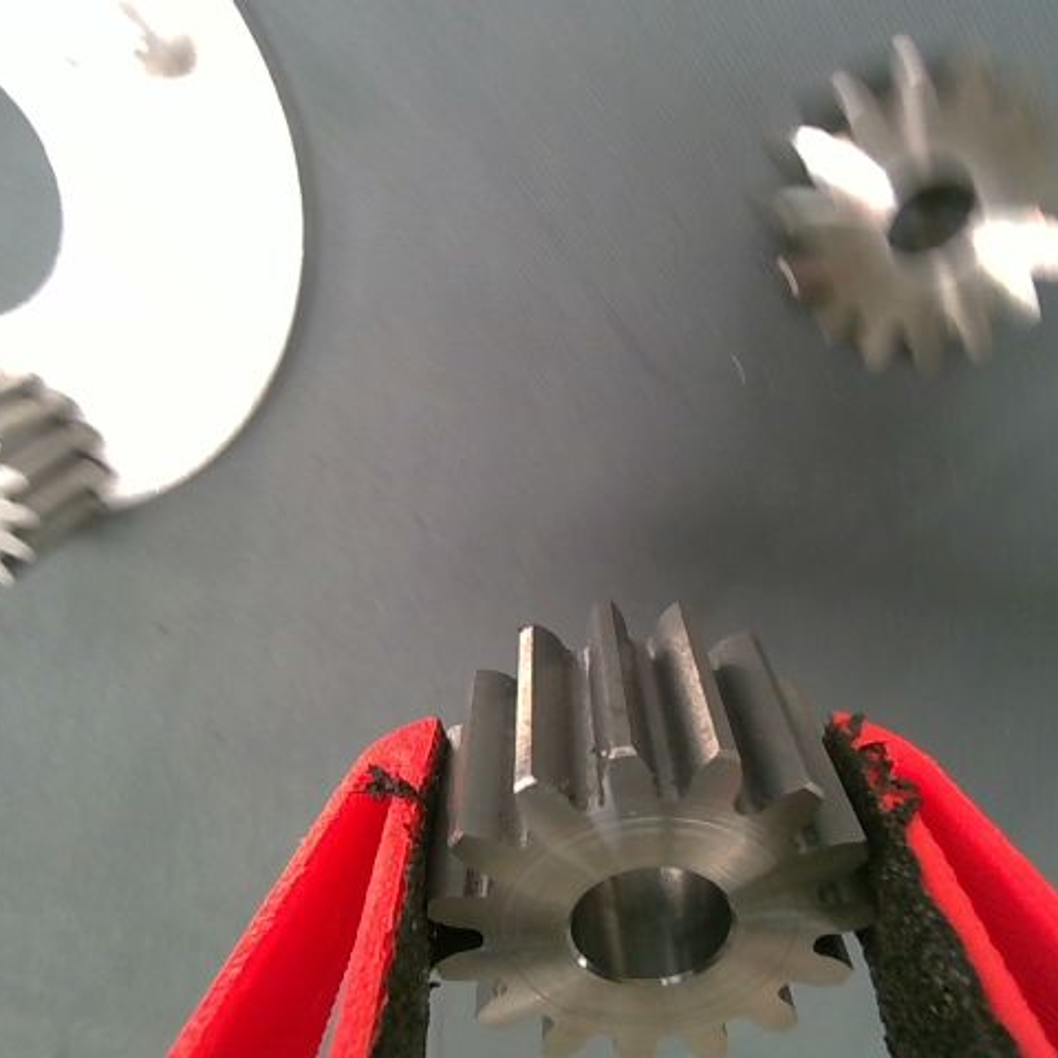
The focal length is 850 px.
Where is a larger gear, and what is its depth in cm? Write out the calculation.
Position in the image: (651, 847)
Endpoints: (441, 832), (860, 832)
Size in pixels = 860 - 441 = 419 px
Physical size: about 3.8 cm
Depth = focal length * physical size / size in pixels = 850 * 3.8 / 419 = 7.7 cm
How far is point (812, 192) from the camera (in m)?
0.15
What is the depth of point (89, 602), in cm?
21.1
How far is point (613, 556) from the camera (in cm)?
20.2
